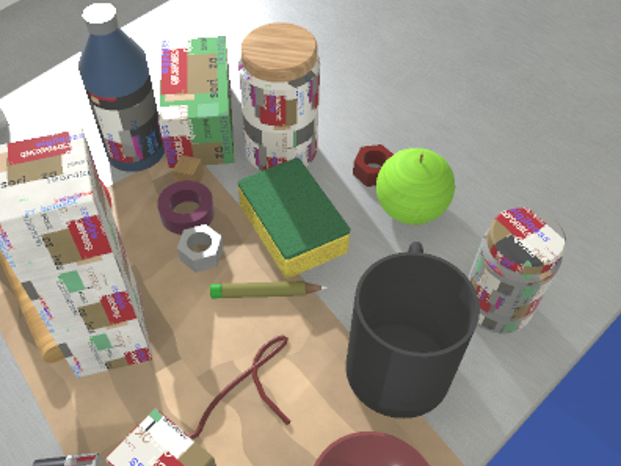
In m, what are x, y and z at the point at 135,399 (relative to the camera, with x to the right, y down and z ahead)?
(-0.151, 0.143, 0.579)

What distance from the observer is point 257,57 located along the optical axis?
0.638 m

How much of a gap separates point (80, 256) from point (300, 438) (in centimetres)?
23.6

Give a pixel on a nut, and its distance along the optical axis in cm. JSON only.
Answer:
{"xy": [366, 160], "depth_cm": 74.3}

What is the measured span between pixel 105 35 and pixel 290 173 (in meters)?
0.216

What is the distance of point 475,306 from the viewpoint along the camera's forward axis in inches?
20.19

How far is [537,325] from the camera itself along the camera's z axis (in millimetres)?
634

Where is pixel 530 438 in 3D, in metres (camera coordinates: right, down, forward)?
(0.379, 0.355, 1.206)

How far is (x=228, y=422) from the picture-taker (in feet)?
1.866

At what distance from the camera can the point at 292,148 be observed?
70.4cm

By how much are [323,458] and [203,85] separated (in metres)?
0.399

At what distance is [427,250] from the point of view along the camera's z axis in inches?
26.87

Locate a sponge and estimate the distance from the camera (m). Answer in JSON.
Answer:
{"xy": [294, 217], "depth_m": 0.656}

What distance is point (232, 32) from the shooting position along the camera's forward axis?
88.6 cm

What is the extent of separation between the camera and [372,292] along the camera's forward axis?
56.4 centimetres
